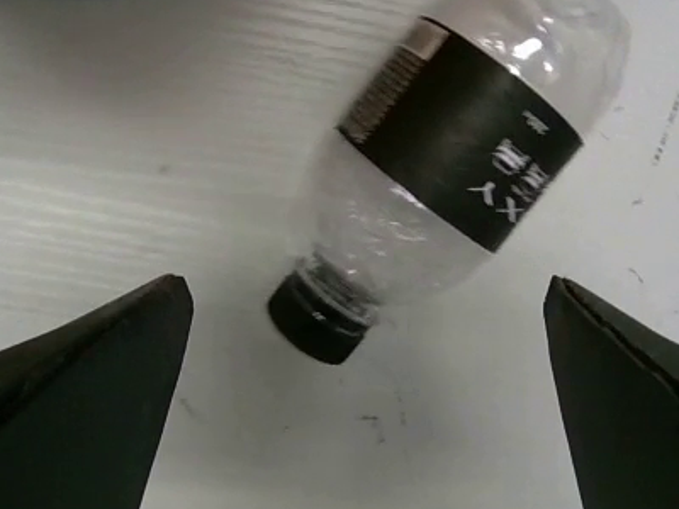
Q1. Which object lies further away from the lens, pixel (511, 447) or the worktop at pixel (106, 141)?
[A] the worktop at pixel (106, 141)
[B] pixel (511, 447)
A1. [B]

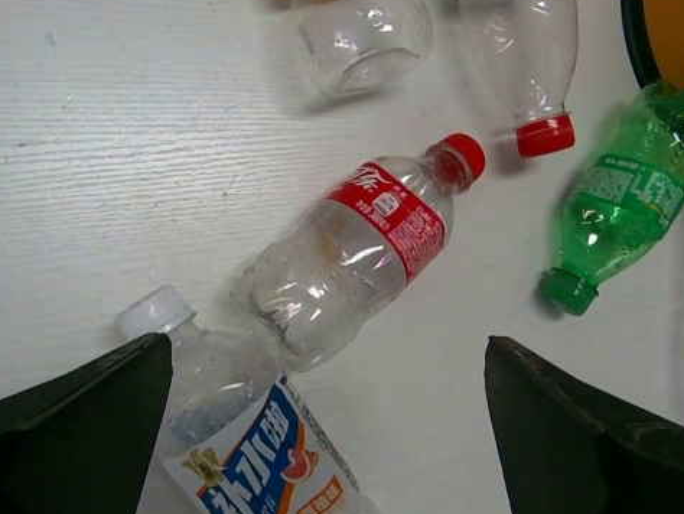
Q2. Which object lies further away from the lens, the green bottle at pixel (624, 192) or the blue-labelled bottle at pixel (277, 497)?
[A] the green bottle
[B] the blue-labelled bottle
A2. [A]

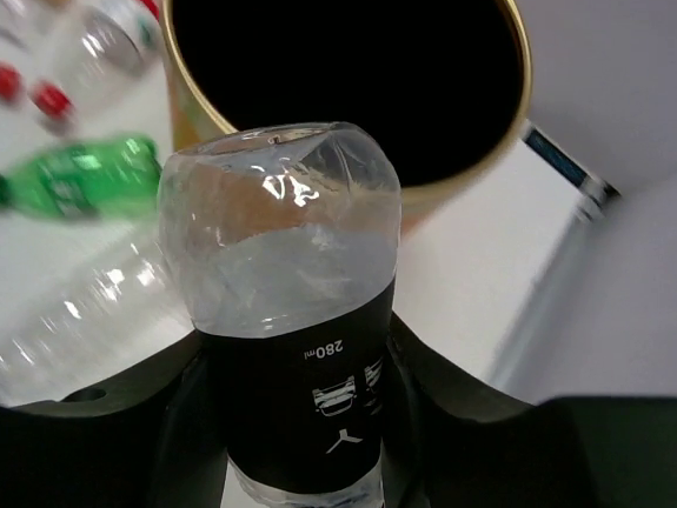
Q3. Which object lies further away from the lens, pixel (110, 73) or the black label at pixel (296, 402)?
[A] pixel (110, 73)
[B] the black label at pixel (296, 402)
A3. [A]

